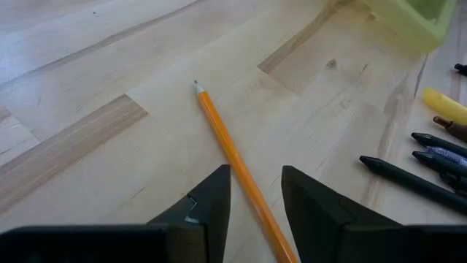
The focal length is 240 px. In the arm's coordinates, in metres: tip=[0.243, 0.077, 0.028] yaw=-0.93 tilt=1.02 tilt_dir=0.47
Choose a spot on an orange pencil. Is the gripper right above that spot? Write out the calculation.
Orange pencil: pixel (255, 198)
Spot straight below the gripper: (239, 199)
Error right in the picture ≈ 0.008 m
Error up in the picture ≈ 0.001 m
Picture right, in the arm's axes = (cos(yaw), sin(yaw)) = (cos(-0.93), sin(-0.93)) = (0.598, -0.802)
Picture up, in the arm's axes = (-sin(yaw), cos(yaw)) = (0.802, 0.598)
Move = error right × picture right + error up × picture up = 0.008 × (0.598, -0.802) + 0.001 × (0.802, 0.598) = (0.006, -0.006) m
Target = tip + move = (0.243, 0.077) + (0.006, -0.006) = (0.249, 0.071) m
Length of the move = √(0.006² + (-0.006)²) = 0.008 m
Lined up (within 0.02 m)? 0.008 < 0.02, so yes
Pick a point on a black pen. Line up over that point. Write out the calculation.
Black pen: pixel (438, 194)
Spot straight below the gripper: (239, 199)
Error right in the picture ≈ 0.143 m
Error up in the picture ≈ 0.014 m
Picture right, in the arm's axes = (cos(yaw), sin(yaw)) = (cos(-0.93), sin(-0.93)) = (0.598, -0.802)
Picture up, in the arm's axes = (-sin(yaw), cos(yaw)) = (0.802, 0.598)
Move = error right × picture right + error up × picture up = 0.143 × (0.598, -0.802) + 0.014 × (0.802, 0.598) = (0.097, -0.106) m
Target = tip + move = (0.243, 0.077) + (0.097, -0.106) = (0.340, -0.029) m
Length of the move = √(0.097² + (-0.106)²) = 0.144 m
Lined up before moving (within 0.02 m)? 0.144 ≥ 0.02, so no
